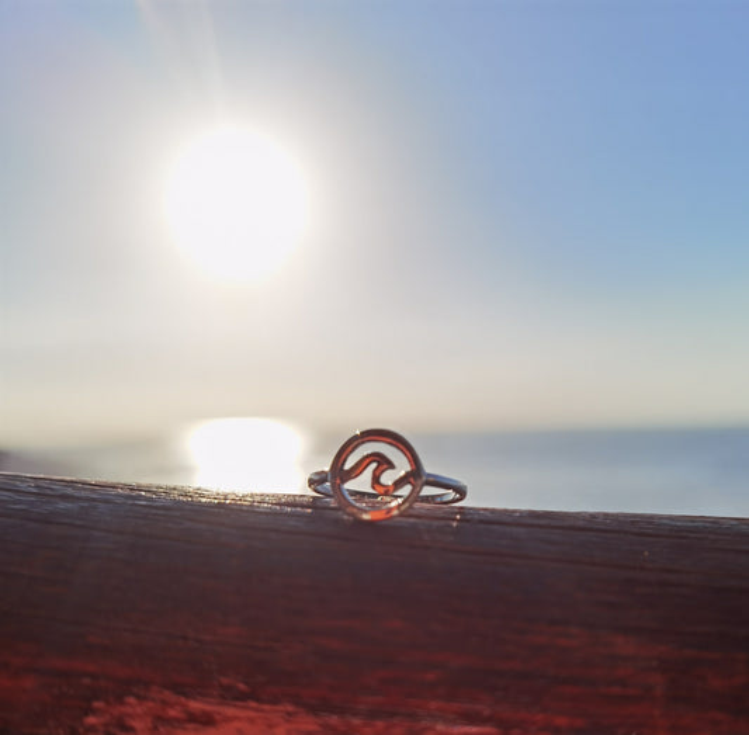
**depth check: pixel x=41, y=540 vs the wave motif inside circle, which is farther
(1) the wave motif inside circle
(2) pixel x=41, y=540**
1

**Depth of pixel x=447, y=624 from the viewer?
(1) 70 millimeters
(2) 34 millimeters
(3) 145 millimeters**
1

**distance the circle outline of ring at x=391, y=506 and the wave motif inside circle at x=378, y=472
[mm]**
20 millimeters

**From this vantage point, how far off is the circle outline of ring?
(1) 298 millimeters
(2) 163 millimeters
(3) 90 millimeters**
3

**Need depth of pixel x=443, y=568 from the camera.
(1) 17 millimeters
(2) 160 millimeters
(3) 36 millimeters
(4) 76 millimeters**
4

